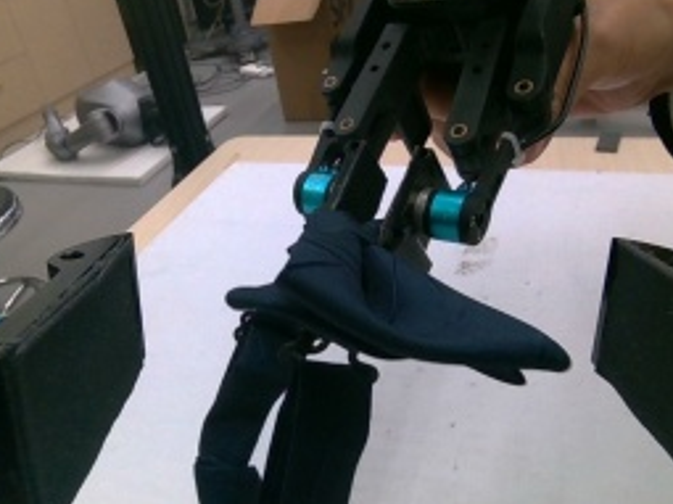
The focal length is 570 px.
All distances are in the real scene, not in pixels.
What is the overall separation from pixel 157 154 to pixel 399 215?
2.303 m

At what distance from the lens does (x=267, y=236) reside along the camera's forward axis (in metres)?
0.512

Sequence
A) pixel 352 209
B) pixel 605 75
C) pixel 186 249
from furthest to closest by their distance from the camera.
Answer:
1. pixel 186 249
2. pixel 605 75
3. pixel 352 209

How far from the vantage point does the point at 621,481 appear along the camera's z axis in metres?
0.285

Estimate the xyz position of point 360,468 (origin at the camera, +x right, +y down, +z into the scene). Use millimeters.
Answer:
(12, 115, 308)

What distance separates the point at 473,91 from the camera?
0.174 metres

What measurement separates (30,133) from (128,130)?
2.723ft

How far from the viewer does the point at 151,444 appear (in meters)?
0.339

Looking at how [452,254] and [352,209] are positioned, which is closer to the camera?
[352,209]

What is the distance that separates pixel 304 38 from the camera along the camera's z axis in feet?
7.073

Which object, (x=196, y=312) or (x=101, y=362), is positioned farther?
(x=196, y=312)

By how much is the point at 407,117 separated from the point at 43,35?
315.8cm

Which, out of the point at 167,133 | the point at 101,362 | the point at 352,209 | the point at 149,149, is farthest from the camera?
the point at 149,149

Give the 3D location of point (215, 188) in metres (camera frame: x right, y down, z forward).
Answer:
(-0.130, -0.068, 0.606)

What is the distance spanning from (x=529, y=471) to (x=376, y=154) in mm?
191

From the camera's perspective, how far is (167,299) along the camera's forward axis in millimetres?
453

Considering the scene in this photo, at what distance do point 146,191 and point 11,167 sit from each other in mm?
769

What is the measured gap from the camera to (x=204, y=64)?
3.451 metres

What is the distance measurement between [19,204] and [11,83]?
1828 mm

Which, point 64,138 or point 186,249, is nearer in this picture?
point 186,249

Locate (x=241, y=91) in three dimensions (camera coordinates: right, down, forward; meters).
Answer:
(-0.496, -0.837, 2.937)

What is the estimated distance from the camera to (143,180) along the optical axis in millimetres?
2175

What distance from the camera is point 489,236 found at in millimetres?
467
